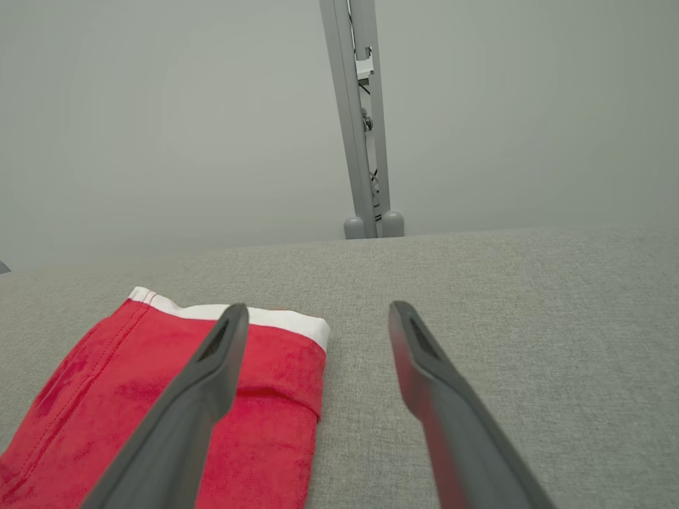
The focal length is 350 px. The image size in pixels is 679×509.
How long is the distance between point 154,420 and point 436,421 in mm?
55

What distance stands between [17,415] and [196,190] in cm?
48.6

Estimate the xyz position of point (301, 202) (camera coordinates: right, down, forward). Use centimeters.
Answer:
(-7.1, -9.7, 64.9)

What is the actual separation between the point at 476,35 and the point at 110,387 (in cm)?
56.0

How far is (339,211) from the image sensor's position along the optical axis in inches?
25.66

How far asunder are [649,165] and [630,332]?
0.462m

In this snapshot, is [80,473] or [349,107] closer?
[80,473]

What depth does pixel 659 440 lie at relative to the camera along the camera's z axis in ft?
0.564

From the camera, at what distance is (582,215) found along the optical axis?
1.995ft

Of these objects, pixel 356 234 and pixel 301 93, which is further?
pixel 356 234

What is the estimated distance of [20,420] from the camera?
0.769 feet

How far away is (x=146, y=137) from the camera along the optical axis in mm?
598

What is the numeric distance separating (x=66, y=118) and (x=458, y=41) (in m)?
0.669

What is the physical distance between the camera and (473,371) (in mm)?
218

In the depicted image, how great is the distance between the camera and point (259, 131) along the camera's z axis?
22.62 inches

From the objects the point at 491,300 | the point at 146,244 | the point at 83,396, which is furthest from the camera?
the point at 146,244

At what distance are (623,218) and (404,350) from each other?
688 millimetres

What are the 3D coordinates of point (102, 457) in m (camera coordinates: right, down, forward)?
(-0.118, 0.101, 0.162)

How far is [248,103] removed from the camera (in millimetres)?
547

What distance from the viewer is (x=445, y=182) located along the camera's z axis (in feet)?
1.989

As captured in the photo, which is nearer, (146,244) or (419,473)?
(419,473)

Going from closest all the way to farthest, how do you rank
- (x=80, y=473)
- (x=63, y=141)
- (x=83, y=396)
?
(x=80, y=473) → (x=83, y=396) → (x=63, y=141)

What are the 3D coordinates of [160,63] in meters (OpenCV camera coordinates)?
(-0.280, -0.300, 0.521)
